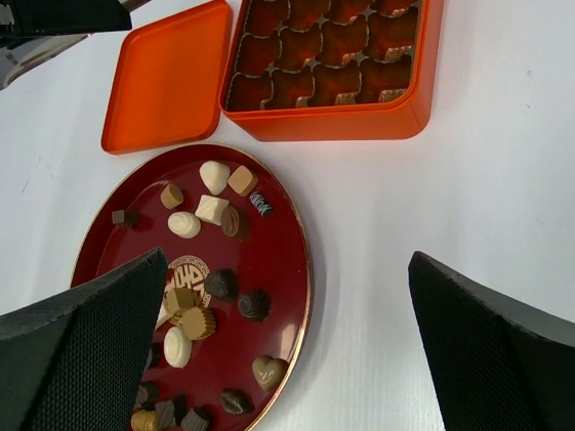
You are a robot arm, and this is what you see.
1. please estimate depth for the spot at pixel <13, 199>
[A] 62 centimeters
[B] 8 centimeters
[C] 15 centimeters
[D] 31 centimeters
A
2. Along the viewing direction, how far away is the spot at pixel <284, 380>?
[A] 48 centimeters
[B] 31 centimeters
B
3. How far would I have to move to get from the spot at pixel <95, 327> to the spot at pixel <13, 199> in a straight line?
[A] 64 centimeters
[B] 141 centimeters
A
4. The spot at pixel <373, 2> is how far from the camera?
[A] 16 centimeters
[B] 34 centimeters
B
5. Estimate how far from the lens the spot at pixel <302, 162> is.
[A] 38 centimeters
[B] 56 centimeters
A
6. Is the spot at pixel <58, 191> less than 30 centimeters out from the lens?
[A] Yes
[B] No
B
